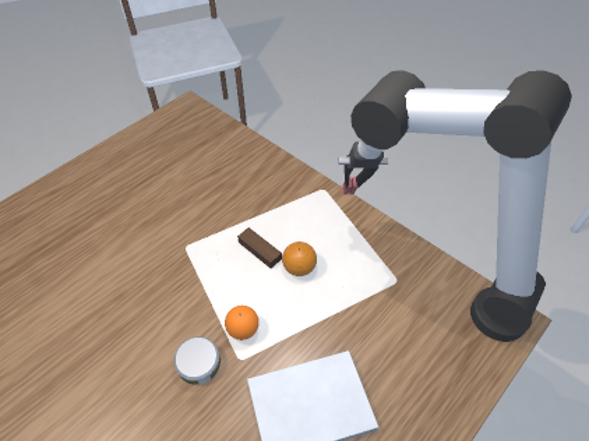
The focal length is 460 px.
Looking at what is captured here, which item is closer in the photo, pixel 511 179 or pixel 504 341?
pixel 511 179

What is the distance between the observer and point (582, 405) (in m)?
1.504

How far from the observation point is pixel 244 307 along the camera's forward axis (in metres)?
0.897

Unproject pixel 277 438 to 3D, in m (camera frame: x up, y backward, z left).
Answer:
(-0.374, -0.780, 0.031)

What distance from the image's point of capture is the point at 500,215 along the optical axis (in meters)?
0.745

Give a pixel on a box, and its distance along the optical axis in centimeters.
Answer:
(310, 406), 81.4 centimeters

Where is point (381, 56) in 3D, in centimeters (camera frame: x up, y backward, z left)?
(97.3, -275.0, -51.3)

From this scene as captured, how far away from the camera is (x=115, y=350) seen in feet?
2.952

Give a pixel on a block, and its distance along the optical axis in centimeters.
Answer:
(260,247), 102.5 centimeters

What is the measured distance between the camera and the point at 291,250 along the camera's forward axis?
3.186 feet

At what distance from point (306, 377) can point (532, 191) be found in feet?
1.612

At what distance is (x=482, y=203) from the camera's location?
6.674 ft

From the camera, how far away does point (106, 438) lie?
0.798m

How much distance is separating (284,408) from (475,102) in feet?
1.925

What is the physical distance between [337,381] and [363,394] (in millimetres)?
51

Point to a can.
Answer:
(197, 360)

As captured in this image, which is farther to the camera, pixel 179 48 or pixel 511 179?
pixel 179 48

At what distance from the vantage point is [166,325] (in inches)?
36.78

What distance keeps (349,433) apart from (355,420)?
0.077 ft

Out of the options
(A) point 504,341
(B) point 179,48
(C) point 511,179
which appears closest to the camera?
(C) point 511,179
